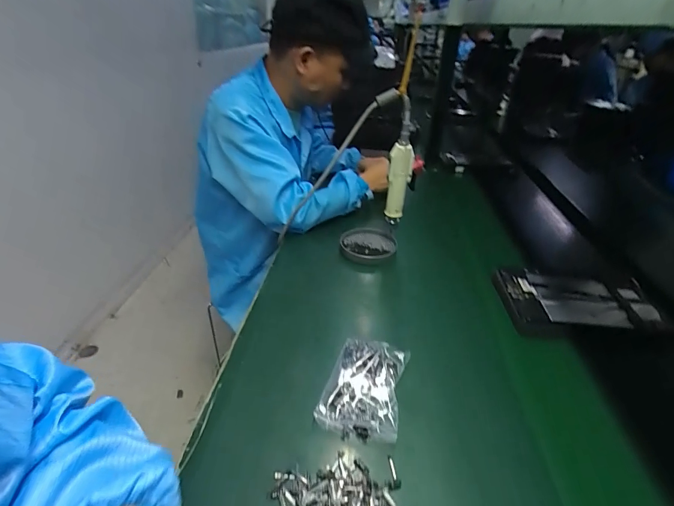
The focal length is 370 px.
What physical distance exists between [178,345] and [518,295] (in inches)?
56.31

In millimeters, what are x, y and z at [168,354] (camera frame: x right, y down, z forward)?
(-724, 437, 1573)

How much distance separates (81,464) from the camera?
0.269m

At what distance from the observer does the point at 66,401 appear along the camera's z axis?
1.028 feet

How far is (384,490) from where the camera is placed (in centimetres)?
36.5

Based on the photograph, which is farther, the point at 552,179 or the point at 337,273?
the point at 552,179

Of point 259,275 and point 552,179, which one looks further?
point 552,179

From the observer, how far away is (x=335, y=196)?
2.743ft

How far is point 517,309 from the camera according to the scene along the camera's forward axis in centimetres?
60.5

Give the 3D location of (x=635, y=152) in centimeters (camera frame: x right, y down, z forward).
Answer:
(94.4, -31.8, 115.9)

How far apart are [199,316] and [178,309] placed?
100 mm

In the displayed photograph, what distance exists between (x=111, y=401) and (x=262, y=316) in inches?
10.41

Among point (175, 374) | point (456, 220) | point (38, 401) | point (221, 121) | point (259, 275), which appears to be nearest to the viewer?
point (38, 401)

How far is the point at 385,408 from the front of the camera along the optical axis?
43.9 cm

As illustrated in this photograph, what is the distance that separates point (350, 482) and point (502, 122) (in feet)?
8.360

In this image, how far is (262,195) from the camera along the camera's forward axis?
2.608 ft

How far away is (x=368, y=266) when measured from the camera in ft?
2.352

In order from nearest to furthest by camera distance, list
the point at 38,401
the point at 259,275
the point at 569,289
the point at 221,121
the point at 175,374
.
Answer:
the point at 38,401 < the point at 569,289 < the point at 221,121 < the point at 259,275 < the point at 175,374

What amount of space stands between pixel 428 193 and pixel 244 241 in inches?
25.21

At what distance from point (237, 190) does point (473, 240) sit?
0.865 meters

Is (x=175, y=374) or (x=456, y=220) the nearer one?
(x=456, y=220)

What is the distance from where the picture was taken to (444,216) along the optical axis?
1.257m

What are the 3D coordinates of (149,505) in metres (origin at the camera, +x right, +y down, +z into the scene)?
(-0.134, 0.180, 0.261)
